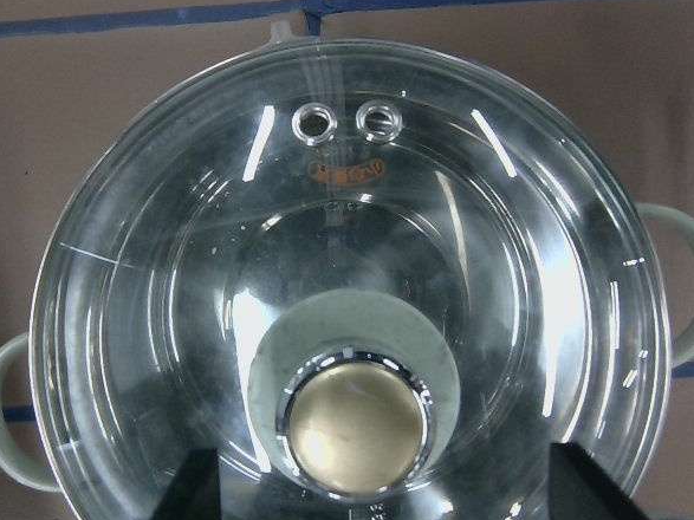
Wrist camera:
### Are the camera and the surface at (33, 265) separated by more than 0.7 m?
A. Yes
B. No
B

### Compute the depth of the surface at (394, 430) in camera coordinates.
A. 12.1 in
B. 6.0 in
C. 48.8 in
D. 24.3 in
B

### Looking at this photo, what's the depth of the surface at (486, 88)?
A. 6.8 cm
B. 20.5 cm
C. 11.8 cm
B

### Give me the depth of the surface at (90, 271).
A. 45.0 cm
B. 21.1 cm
B

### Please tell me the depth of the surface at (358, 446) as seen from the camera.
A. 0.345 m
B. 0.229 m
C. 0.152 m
C

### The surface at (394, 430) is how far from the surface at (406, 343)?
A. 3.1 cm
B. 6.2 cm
A

